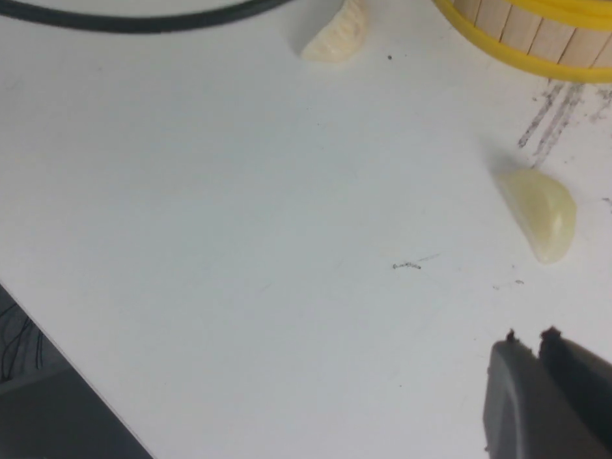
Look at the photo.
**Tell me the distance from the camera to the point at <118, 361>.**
Roughly 36 centimeters.

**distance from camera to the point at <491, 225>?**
Roughly 35 centimeters.

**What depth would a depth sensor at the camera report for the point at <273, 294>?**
Roughly 36 centimeters.

